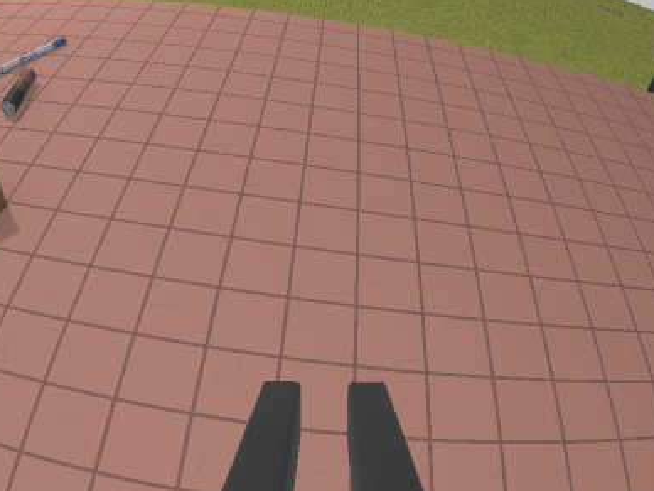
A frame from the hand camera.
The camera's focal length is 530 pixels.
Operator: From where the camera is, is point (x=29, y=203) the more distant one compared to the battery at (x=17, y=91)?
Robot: no
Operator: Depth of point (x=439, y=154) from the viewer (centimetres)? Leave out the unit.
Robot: 39.2
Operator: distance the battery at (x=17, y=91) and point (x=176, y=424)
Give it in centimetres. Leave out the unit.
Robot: 29.2
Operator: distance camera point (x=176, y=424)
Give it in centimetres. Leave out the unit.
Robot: 22.7
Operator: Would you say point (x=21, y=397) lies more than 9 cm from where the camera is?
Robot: yes
